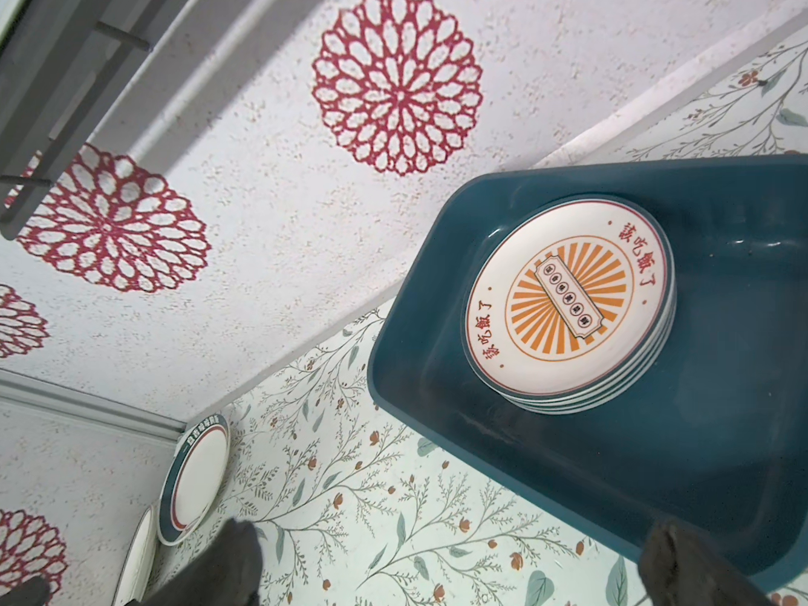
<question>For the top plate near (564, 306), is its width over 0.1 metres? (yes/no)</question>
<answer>Yes</answer>
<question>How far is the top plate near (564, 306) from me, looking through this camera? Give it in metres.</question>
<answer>Looks like 0.331 metres.</answer>
